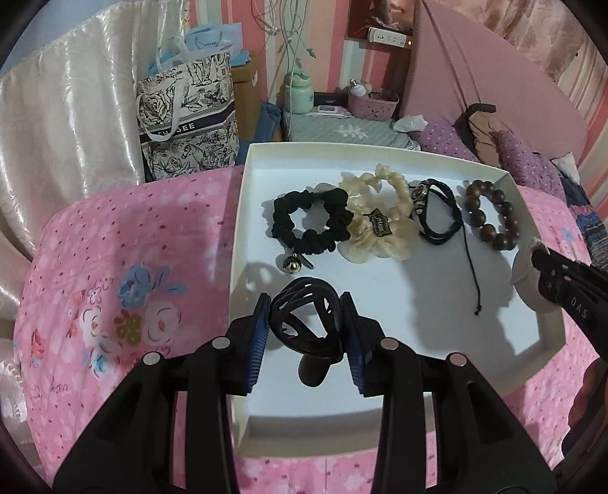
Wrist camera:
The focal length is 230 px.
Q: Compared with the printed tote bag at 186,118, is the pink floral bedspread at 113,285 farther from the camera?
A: no
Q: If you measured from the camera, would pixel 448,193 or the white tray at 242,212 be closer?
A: Should be the white tray at 242,212.
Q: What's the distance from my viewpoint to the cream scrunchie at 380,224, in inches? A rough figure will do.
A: The camera is 7 in from the cream scrunchie at 380,224.
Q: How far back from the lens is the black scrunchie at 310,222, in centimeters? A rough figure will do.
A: About 19 cm.
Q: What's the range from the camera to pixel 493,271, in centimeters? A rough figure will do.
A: It's about 18 cm away.
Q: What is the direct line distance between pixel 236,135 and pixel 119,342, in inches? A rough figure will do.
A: About 23 in.
